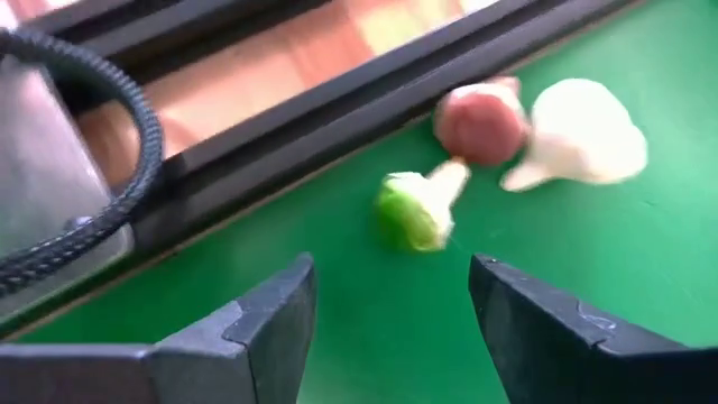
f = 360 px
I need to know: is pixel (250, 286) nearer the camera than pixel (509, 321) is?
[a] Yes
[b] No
[b] No

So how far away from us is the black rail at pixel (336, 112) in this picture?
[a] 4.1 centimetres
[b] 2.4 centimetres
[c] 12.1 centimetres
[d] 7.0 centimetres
[c] 12.1 centimetres

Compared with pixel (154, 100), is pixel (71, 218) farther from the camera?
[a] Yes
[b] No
[b] No

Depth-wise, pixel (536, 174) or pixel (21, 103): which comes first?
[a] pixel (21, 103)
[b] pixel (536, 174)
[a] pixel (21, 103)

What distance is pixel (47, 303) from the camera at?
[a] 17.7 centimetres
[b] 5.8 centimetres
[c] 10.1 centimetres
[c] 10.1 centimetres

